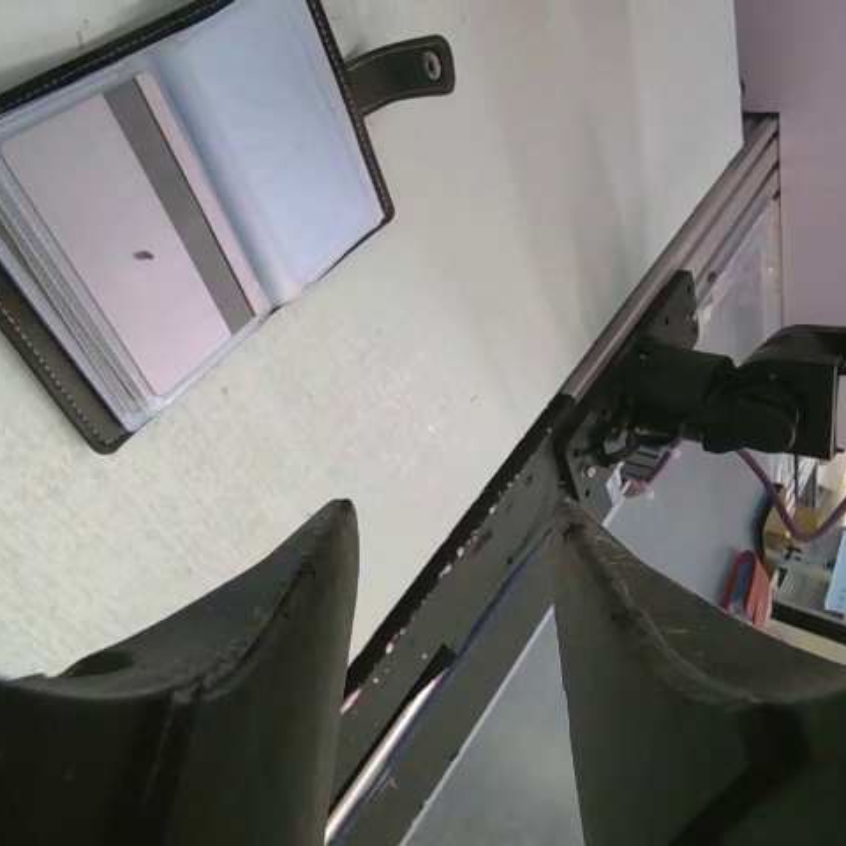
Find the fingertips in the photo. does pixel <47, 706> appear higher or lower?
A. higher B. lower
B

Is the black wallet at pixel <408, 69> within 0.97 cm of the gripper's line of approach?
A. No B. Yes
A

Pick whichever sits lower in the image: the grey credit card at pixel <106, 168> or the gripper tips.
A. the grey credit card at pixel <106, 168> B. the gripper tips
B

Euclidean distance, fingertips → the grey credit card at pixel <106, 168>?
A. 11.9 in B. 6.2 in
B

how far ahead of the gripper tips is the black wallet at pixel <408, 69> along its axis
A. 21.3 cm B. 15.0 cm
A

